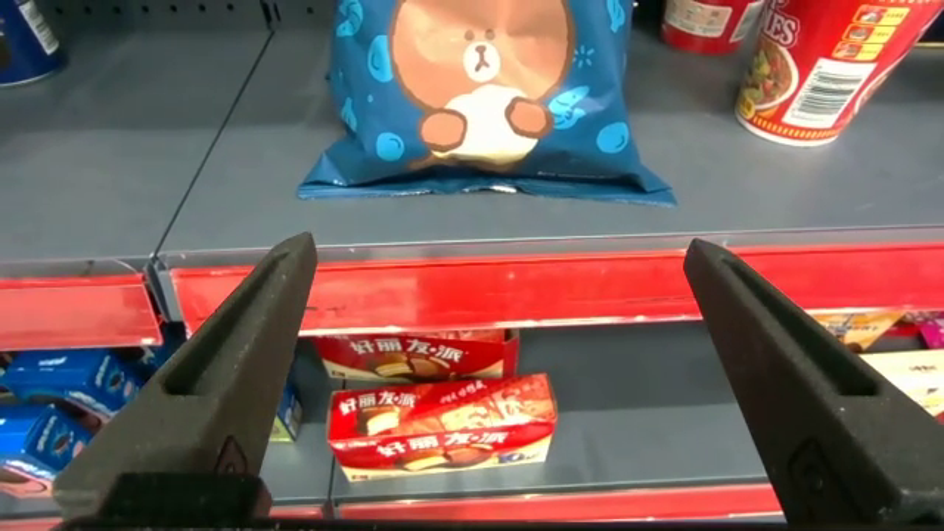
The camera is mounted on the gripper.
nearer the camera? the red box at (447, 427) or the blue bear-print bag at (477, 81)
blue bear-print bag

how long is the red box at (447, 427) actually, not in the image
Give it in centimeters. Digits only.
23.5

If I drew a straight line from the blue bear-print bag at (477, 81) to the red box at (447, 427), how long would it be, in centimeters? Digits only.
36.5

